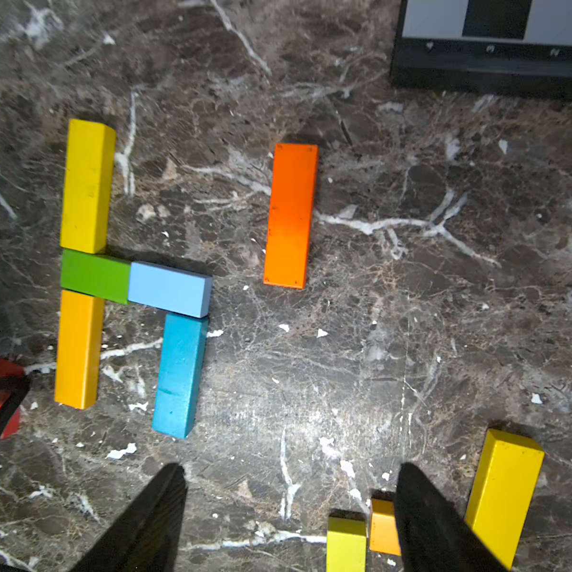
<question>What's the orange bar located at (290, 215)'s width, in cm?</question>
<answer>3.0cm</answer>
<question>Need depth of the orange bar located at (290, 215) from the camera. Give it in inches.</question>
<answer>8.6in</answer>
